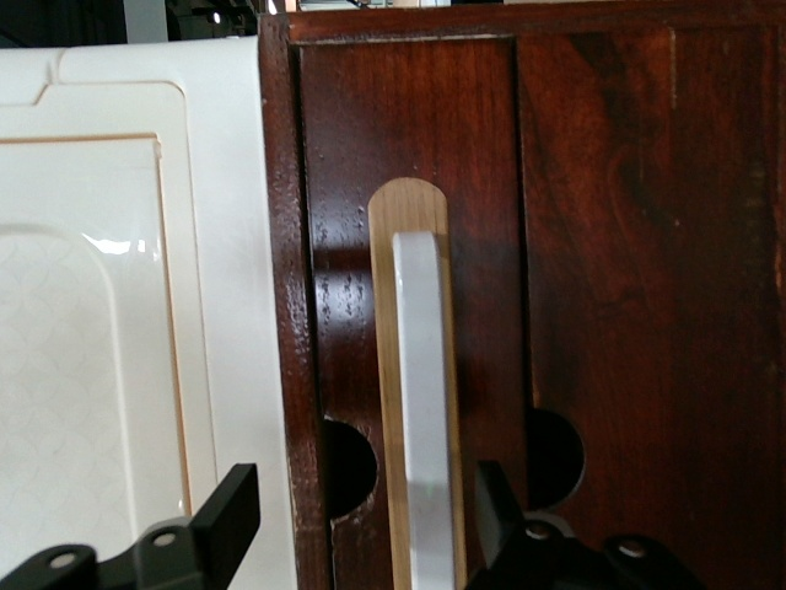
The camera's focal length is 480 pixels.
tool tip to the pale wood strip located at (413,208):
9 centimeters
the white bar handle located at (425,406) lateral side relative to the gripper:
right
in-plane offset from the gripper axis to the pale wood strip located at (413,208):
2 centimeters to the right, 8 centimeters up
